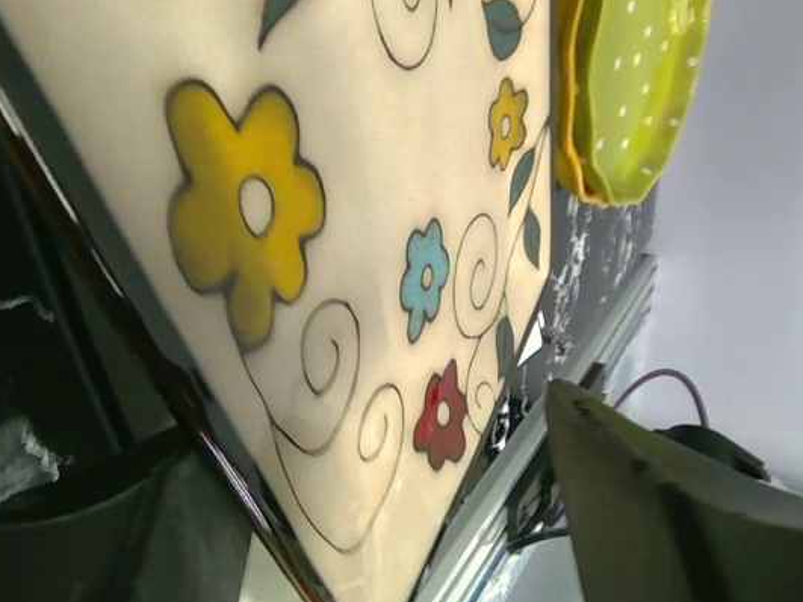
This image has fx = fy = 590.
Should a centred tool travel away from or towards the right side of the frame to grab the lime-green plate at [643, 31]?
towards

Which edge of the photo, right or left, is the lime-green plate at [643, 31] farther from?
left

